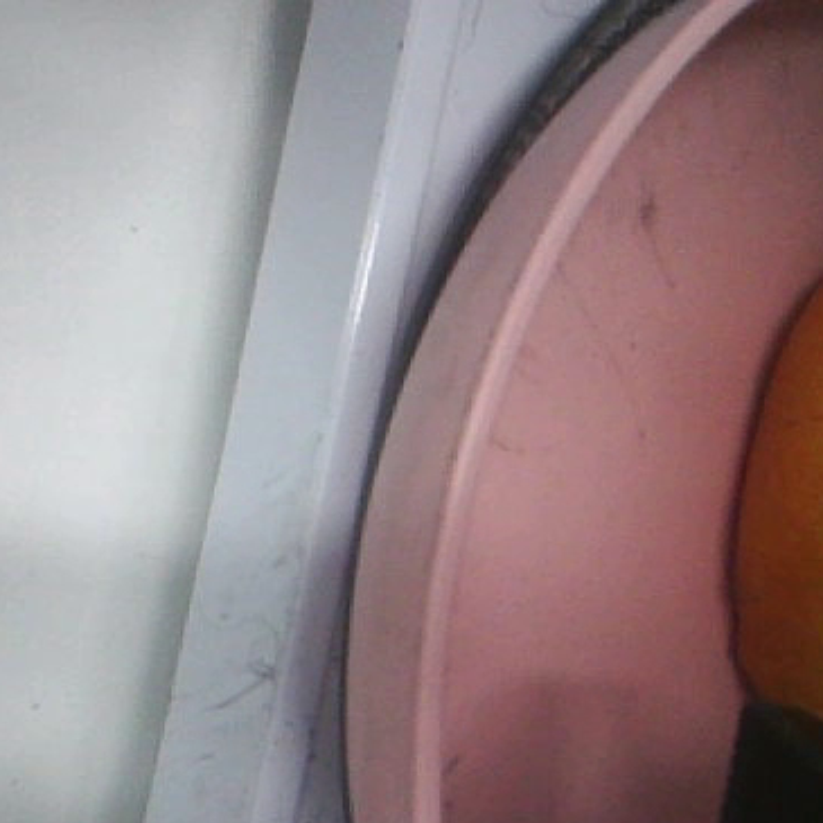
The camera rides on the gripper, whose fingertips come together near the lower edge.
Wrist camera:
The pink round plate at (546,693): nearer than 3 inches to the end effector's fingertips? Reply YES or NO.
YES

